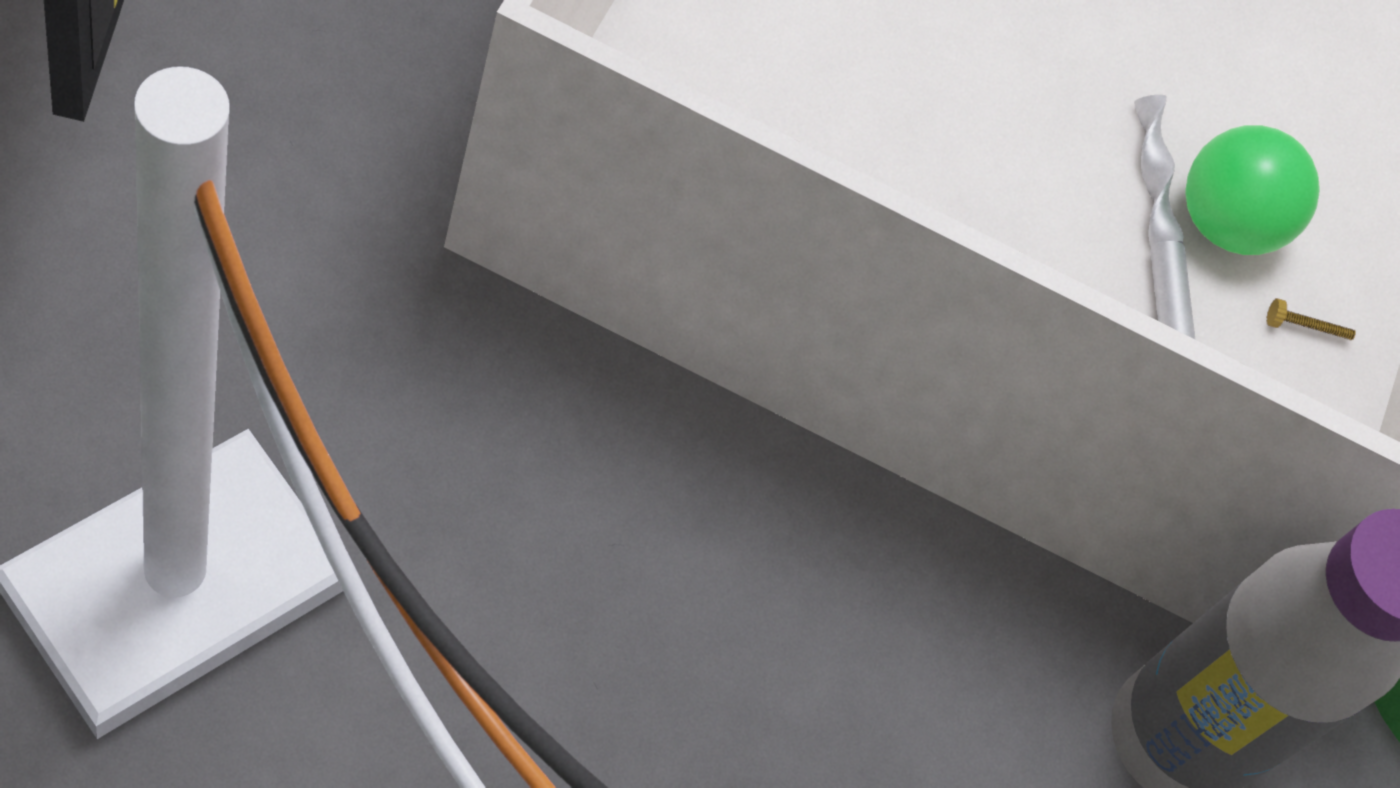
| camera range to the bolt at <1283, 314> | 702 millimeters. |
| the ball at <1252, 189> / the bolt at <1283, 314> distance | 45 millimeters. |
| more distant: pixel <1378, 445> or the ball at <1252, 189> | The ball at <1252, 189>. |
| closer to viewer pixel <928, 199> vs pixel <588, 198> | Pixel <588, 198>. |
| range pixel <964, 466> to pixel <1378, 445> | 128 millimeters. |
